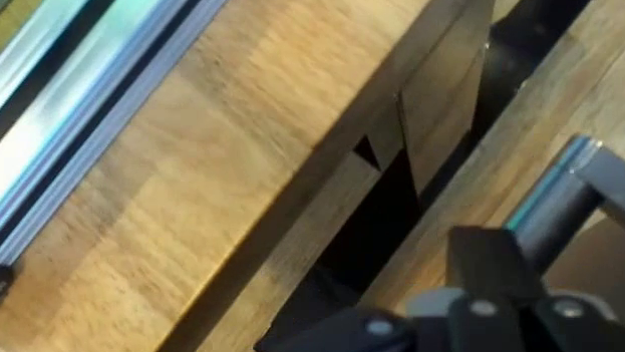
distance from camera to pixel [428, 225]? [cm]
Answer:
102.0 cm
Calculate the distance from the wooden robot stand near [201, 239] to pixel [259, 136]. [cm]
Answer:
4.5 cm
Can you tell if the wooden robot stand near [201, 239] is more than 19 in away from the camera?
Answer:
nope
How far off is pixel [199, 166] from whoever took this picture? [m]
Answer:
0.289 m
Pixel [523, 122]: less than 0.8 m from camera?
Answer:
nope
